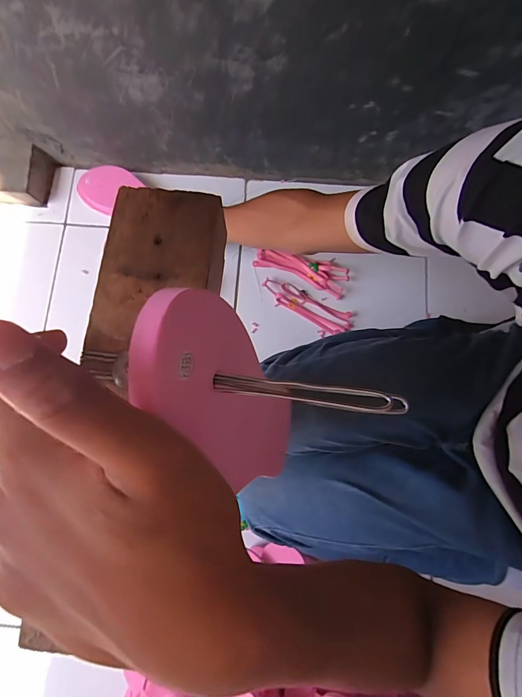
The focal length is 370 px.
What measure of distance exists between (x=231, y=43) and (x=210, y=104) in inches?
4.58

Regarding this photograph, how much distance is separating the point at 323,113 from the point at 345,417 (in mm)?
522

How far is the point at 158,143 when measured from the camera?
0.75 metres

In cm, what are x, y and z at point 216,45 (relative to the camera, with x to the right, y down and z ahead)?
(-6.5, -44.0, 53.7)

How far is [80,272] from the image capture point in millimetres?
805

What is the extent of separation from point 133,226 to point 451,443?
19.21 inches

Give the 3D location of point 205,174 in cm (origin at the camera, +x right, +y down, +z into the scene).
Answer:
(-12.2, -38.1, 80.9)

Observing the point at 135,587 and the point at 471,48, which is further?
the point at 471,48

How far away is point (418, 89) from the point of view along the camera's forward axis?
0.58 m

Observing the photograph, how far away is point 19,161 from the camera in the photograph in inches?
30.05

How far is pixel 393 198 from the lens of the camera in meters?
0.32

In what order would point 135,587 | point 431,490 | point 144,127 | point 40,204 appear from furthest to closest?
1. point 40,204
2. point 144,127
3. point 431,490
4. point 135,587

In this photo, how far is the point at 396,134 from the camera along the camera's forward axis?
66.3 cm

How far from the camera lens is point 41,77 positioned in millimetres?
615

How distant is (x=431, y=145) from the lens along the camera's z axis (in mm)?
683

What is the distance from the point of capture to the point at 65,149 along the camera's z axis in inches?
30.74

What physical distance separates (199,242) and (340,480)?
41.2 centimetres

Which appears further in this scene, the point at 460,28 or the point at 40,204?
the point at 40,204

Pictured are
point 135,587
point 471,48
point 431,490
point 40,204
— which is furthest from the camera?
point 40,204

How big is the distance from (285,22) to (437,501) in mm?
653

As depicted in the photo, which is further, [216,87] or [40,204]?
[40,204]

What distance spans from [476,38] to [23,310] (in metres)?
0.92

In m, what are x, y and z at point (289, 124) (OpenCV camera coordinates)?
(0.051, -0.401, 0.663)
